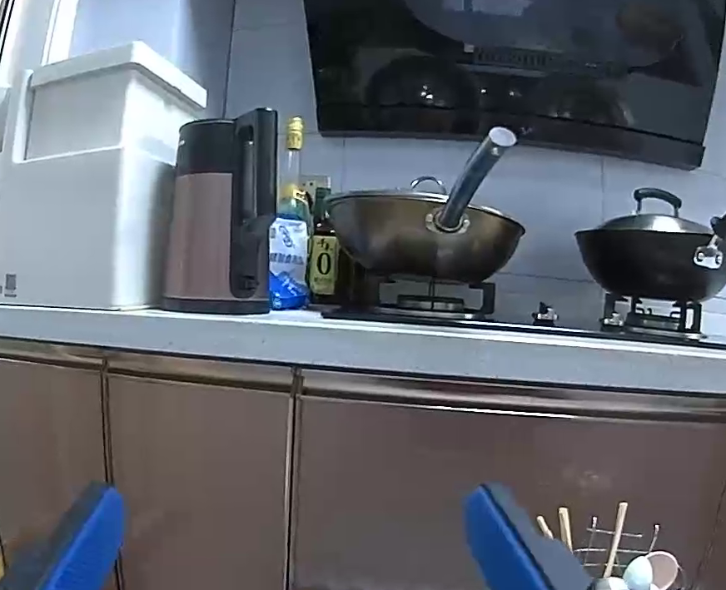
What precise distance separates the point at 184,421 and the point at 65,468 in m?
0.23

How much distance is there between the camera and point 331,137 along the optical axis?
1.15 meters

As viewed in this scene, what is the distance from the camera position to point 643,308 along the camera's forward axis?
2.725 feet

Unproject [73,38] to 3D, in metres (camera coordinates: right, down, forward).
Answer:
(-0.594, -0.575, 0.873)

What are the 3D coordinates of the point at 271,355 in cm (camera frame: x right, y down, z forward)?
(-10.3, 6.8, 56.5)

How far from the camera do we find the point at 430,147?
1.12 metres

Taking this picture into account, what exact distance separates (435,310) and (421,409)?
303mm

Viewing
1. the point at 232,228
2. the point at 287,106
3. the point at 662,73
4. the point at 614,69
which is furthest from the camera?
the point at 287,106

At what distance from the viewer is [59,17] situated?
825 millimetres

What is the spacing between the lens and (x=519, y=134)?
104.4cm

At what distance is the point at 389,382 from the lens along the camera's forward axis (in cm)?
55.6

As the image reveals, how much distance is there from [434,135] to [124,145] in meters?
0.69

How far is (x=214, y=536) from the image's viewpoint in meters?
0.59

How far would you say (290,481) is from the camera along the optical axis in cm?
57.4

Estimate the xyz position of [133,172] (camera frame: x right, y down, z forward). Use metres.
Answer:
(-0.296, -0.168, 0.613)

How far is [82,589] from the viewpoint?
80mm

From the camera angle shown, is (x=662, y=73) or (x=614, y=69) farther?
(x=662, y=73)

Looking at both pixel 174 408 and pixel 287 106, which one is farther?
pixel 287 106

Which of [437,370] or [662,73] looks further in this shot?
[662,73]

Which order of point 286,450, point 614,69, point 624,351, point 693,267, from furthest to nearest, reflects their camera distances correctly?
point 614,69
point 693,267
point 286,450
point 624,351

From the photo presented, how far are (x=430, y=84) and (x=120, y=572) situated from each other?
106.0 cm

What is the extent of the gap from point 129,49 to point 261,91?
0.60 meters

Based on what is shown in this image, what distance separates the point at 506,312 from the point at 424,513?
0.64 m
